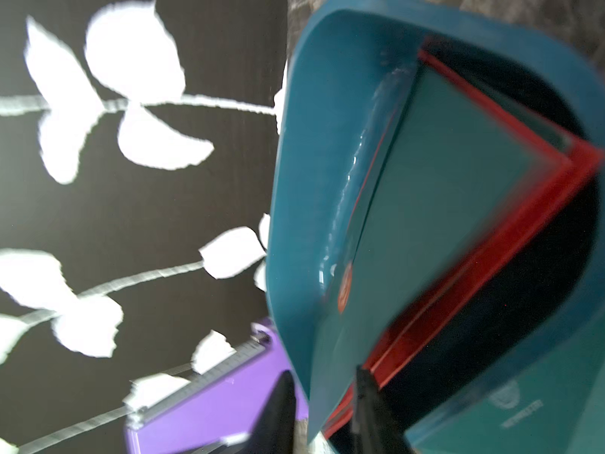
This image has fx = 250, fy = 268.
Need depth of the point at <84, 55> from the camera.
0.247 m
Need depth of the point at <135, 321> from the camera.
0.376 m
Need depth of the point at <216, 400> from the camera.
0.242 m
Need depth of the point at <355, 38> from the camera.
0.136 m
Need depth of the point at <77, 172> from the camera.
0.279 m
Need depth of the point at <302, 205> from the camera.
0.213 m
